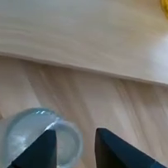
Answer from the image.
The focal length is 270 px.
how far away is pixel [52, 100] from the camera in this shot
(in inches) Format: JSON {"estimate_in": 12.3}
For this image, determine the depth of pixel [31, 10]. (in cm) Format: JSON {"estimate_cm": 27.1}
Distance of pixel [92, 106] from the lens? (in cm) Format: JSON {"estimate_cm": 33.7}
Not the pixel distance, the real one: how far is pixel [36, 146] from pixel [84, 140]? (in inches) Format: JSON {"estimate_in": 9.5}
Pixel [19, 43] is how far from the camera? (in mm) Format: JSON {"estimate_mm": 257}
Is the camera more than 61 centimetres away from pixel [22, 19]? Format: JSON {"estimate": false}
